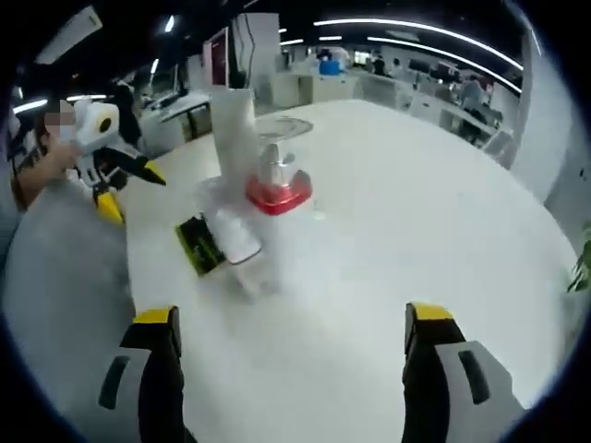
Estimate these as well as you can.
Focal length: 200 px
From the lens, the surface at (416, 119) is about 71cm away.
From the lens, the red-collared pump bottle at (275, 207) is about 12cm away.
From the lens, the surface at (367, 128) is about 55cm away.
